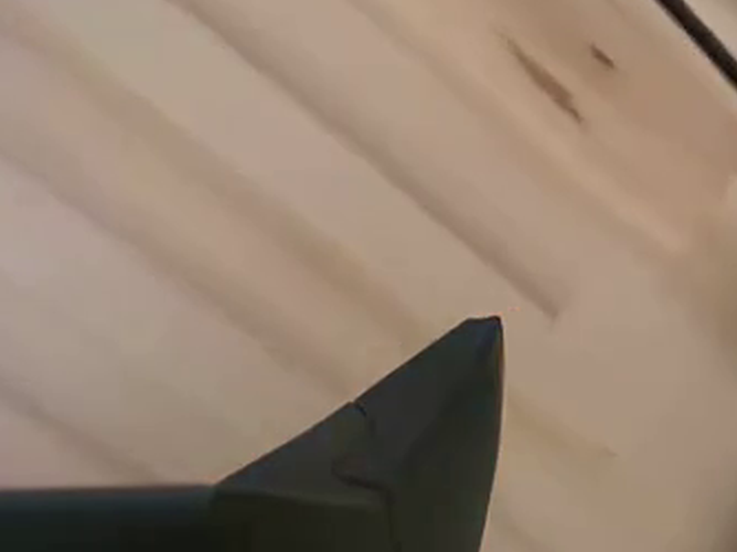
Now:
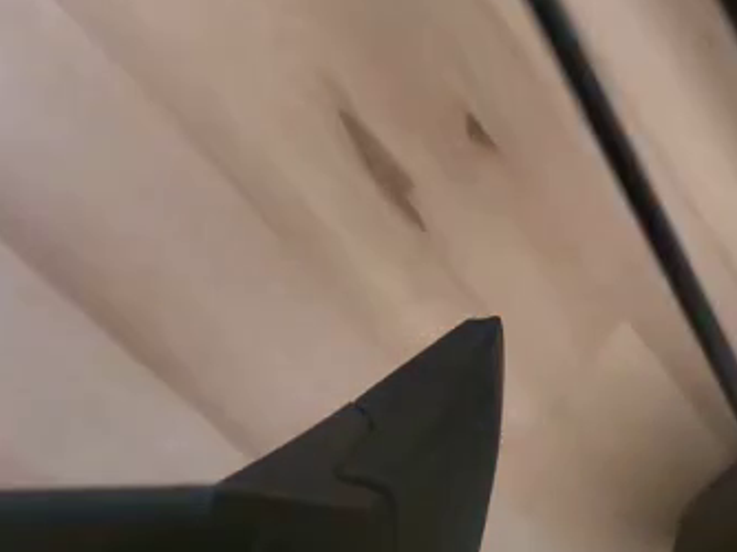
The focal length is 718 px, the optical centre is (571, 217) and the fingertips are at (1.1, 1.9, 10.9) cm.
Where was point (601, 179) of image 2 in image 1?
[699, 69]
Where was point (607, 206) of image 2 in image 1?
[706, 86]
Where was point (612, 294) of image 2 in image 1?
[720, 155]
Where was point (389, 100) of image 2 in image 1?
[544, 42]
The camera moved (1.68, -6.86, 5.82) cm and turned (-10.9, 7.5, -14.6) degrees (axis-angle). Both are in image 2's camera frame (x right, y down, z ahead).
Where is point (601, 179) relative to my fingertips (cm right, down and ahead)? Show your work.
Same point in image 1: (699, 69)
Lens distortion: small
Without the rotation = (699, 69) rotated by (10.9, -7.5, 14.6) degrees = (661, -48)
Parallax in y = -48 − 179 = -227 px
Pixels from centre = -48 − 217 = -265 px
Depth = (focal length × move down − pixels from centre × move ahead) / parallax = (718 × (-6.86) − (-265) × 5.82) / (-227) = (-4925.48 − (-1542.3)) / (-227) = -3383.18 / (-227) = 14.9 cm
Right of the camera = (x − centre x) × depth / focal length = (601 − 571) × 14.9 / 718 = 0.6 cm
Down from the camera = (y − centre y) × depth / focal length = (179 − 217) × 14.9 / 718 = -0.8 cm
Offset = (right, down, depth) − fingertips = (0.6, -0.8, 14.9) − (1.1, 1.9, 10.9) = (-0.5, -2.7, 4.0) cm
Between the fingers? no
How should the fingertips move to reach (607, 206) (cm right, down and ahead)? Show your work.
Same point in image 1: (706, 86)
Lens distortion: small
Without the rotation = (706, 86) rotated by (10.9, -7.5, 14.6) degrees = (663, -28)
Parallax in y = -28 − 206 = -234 px
Pixels from centre = -28 − 217 = -245 px
Depth = (focal length × move down − pixels from centre × move ahead) / parallax = (718 × (-6.86) − (-245) × 5.82) / (-234) = (-4925.48 − (-1425.9)) / (-234) = -3499.58 / (-234) = 15.0 cm
Right of the camera = (x − centre x) × depth / focal length = (607 − 571) × 15.0 / 718 = 0.8 cm
Down from the camera = (y − centre y) × depth / focal length = (206 − 217) × 15.0 / 718 = -0.2 cm
Offset = (right, down, depth) − fingertips = (0.8, -0.2, 15.0) − (1.1, 1.9, 10.9) = (-0.3, -2.1, 4.1) cm
Between the fingers? no
